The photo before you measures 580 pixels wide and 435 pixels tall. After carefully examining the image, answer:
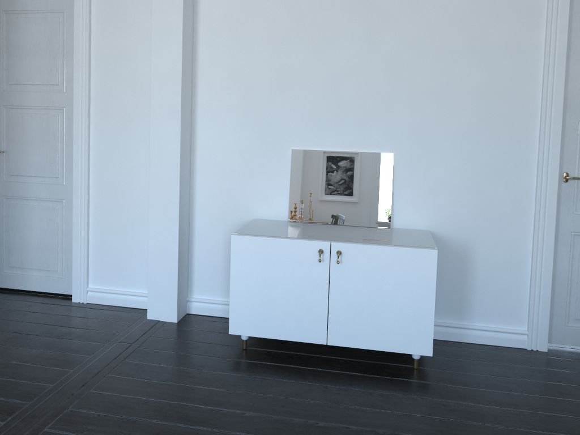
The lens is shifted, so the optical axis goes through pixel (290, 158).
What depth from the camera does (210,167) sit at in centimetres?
359

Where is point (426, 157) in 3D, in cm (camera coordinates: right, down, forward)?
(91, 0, 332)

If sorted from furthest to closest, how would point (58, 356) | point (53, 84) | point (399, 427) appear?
point (53, 84)
point (58, 356)
point (399, 427)

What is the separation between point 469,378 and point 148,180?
2.48 meters

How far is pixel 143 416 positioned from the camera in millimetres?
2359

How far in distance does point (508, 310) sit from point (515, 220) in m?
0.60

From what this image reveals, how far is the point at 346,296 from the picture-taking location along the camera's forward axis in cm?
289

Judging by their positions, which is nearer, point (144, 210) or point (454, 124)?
point (454, 124)

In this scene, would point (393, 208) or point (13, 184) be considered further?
point (13, 184)

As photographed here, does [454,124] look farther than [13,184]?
No

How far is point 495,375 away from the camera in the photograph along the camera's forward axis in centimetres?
287

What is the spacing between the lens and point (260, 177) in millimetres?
3530

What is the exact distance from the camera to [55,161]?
388 centimetres

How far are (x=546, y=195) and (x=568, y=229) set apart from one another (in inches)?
11.4

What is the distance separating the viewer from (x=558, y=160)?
3.14m

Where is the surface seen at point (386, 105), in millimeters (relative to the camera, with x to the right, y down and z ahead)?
(644, -355, 3346)

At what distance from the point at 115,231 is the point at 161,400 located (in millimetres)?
1571

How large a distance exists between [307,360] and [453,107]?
184cm

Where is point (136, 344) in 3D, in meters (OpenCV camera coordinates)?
(-0.96, 1.17, 3.12)

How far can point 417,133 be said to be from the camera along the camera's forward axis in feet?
10.9

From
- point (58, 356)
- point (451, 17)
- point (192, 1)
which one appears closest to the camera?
point (58, 356)

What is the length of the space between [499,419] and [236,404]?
1.29m

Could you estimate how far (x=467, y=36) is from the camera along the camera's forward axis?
323cm
